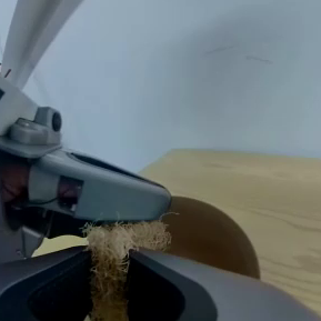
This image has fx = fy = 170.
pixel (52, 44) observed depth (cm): 55.7
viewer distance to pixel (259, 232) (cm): 20.3
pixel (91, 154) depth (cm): 79.4
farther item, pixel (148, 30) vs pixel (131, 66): pixel (131, 66)
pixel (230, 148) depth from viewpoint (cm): 42.4
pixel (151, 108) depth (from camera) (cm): 48.7
